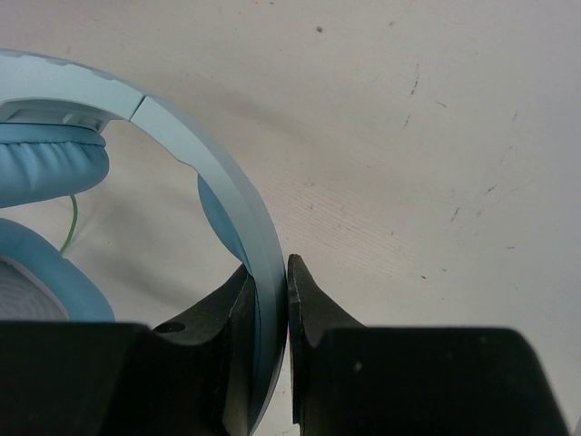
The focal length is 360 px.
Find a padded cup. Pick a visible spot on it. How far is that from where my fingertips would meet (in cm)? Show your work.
Where the fingertips would meet: at (275, 263), depth ≈ 14.9 cm
Padded cup: at (47, 161), depth ≈ 11.7 cm
Forward = object depth - fingertip depth = 11.7 - 14.9 = -3.2 cm
Right of the fingertips ≈ -7.4 cm
Down from the fingertips ≈ -3.7 cm
Straight-line distance = √(forward² + right² + down²) = √((-3.2)² + (-7.4)² + (-3.7)²) = 8.9 cm
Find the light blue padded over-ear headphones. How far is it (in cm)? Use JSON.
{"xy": [59, 104], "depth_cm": 11.1}
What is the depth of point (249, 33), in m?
0.36
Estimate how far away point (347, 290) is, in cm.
34.3
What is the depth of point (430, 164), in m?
0.35
